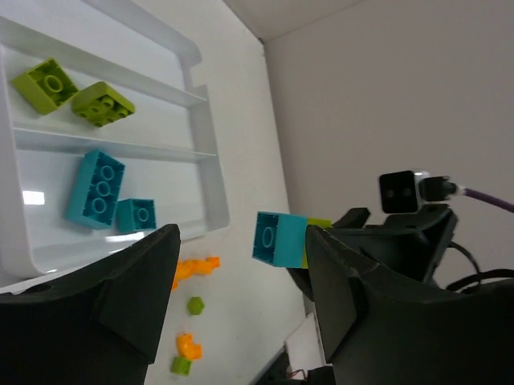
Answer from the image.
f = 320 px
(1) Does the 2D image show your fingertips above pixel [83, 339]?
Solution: Yes.
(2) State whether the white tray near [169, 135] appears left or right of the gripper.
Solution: Left.
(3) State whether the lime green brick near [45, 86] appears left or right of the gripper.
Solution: Left.
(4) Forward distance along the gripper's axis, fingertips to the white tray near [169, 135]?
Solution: Roughly 0.23 m.
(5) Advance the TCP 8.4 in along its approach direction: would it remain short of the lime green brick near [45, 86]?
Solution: No.
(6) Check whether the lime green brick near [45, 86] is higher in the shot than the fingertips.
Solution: Yes.
